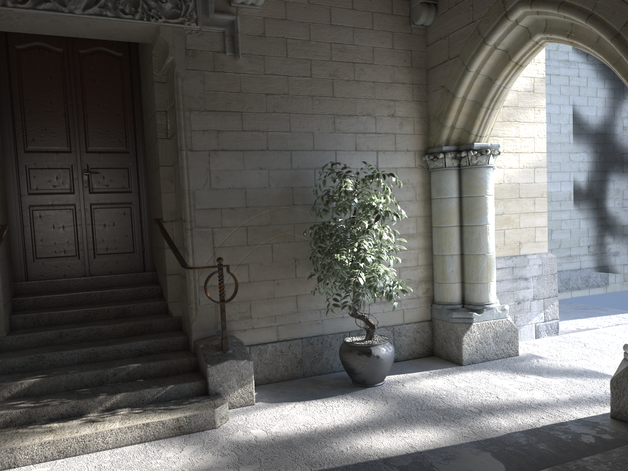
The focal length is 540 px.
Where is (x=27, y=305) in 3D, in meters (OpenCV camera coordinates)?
(-2.19, 0.34, 4.17)

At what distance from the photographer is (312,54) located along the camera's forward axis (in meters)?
4.06

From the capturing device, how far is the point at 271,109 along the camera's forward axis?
396 cm

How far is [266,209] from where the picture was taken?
3.98 m

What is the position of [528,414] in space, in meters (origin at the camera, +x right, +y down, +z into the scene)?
(1.26, 0.90, 3.19)

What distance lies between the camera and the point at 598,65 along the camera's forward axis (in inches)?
201

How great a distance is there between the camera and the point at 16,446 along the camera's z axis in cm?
278

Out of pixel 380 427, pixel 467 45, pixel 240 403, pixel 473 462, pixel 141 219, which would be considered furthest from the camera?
pixel 141 219

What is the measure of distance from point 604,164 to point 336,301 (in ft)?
10.6

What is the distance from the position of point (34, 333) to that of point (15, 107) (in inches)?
74.0

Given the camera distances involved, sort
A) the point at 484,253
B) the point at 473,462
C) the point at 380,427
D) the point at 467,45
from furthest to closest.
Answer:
the point at 484,253
the point at 467,45
the point at 380,427
the point at 473,462

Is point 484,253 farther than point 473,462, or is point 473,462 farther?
point 484,253

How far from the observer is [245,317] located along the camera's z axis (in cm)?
395

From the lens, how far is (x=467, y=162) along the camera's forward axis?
4.29m

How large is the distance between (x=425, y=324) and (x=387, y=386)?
2.95 feet

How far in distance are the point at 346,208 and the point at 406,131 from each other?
1.20 m

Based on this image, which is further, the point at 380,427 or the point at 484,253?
the point at 484,253

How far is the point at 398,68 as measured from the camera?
14.3 feet

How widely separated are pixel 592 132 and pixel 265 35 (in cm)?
331

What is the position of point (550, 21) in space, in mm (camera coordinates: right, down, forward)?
(1518, -1539, 3489)

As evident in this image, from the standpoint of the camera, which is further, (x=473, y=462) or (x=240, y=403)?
(x=240, y=403)

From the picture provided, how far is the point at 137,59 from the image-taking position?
184 inches

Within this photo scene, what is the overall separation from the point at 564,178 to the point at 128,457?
705 cm
